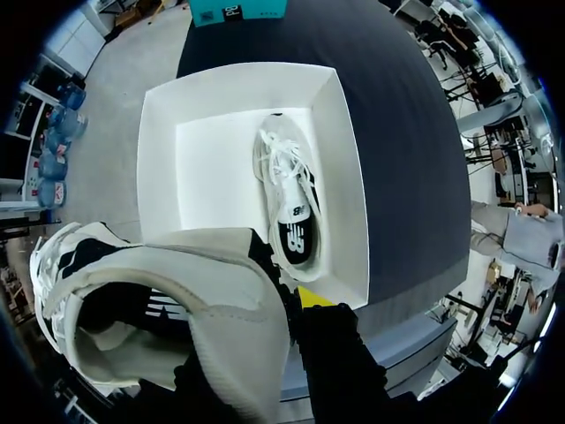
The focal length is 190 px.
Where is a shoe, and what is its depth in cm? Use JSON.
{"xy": [281, 149], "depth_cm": 27.1}
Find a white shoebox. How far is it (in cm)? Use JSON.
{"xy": [203, 118], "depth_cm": 32.8}
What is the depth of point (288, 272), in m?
0.276
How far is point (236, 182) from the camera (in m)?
0.345
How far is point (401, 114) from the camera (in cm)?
39.0
